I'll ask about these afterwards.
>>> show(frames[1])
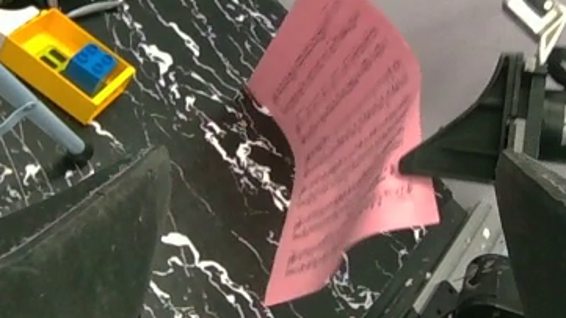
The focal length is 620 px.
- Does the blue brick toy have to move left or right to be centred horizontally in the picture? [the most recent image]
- right
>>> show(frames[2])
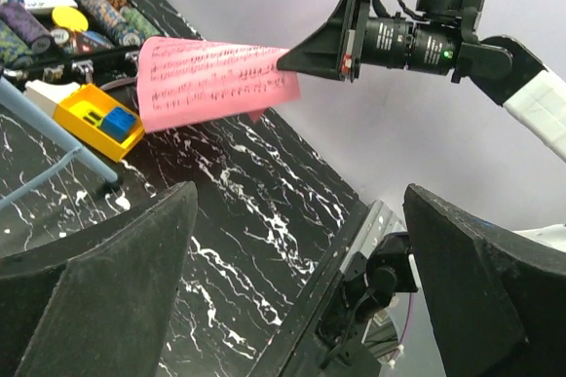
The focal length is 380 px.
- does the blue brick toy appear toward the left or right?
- left
